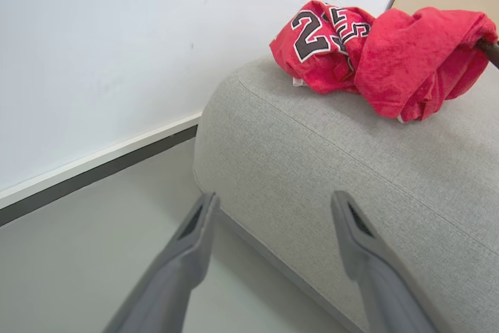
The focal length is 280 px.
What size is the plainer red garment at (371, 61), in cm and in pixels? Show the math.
Real size: about 27.3 cm
Endpoints: (273, 55), (485, 68)
Apparent size = sqrt((485 - 273)^2 + (68 - 55)^2) = 212 px
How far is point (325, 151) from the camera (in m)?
0.35
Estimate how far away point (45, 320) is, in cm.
40.1
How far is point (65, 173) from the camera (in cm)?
51.8
